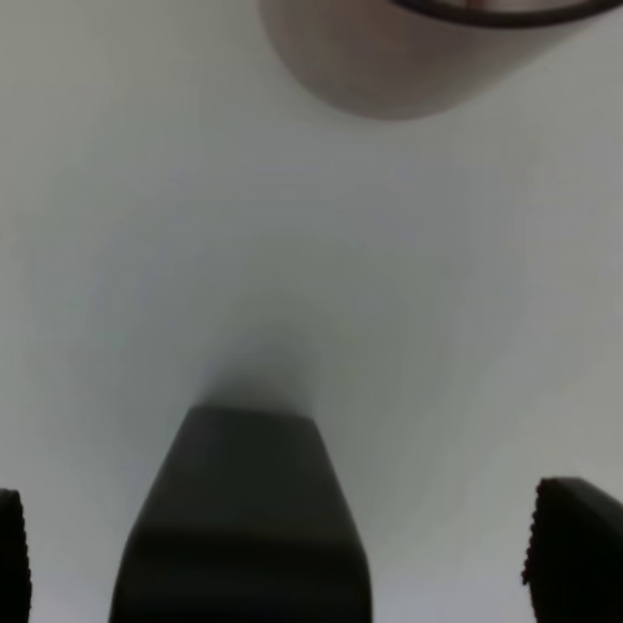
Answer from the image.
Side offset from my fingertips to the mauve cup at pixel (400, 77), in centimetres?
2.5 centimetres to the right.
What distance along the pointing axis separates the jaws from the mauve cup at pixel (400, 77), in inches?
Approx. 2.5 inches.
